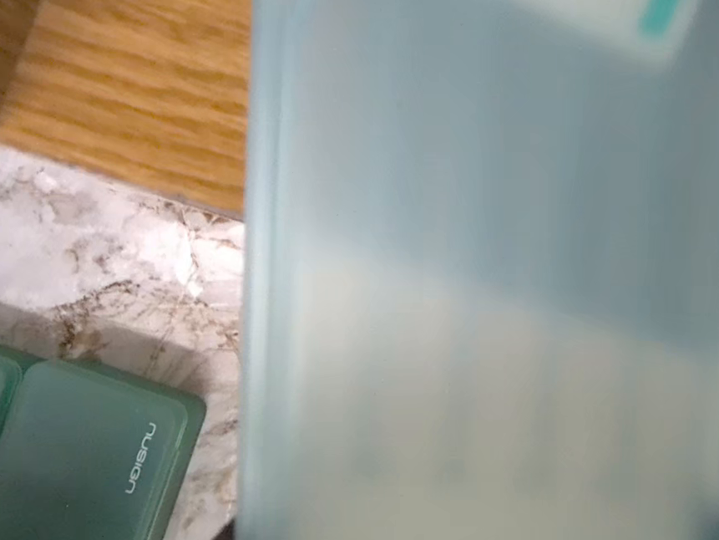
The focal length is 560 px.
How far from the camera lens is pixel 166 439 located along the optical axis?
26.6cm

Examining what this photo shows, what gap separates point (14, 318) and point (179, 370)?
8.2 cm

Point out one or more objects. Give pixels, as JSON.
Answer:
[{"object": "translucent light-blue pencil case", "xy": [508, 211]}]

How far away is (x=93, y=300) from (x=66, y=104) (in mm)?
207

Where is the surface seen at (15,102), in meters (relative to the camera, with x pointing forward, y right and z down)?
(0.117, -0.060, -0.029)

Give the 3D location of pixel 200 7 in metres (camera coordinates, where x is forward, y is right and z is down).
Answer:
(0.111, -0.028, -0.046)

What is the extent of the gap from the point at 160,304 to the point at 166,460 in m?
0.069

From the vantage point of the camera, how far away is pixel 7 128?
117mm

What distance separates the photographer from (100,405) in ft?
0.895

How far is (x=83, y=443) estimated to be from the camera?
27.3 centimetres

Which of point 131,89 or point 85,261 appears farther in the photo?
point 85,261

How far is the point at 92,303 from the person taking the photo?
30.6 cm

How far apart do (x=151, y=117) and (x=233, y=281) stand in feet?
0.601

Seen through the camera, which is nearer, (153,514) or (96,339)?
(153,514)

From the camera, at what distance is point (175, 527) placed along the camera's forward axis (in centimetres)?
29.0

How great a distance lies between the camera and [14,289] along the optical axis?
0.315 metres

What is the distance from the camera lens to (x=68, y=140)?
11.5 cm

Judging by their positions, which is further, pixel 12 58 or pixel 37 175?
pixel 37 175
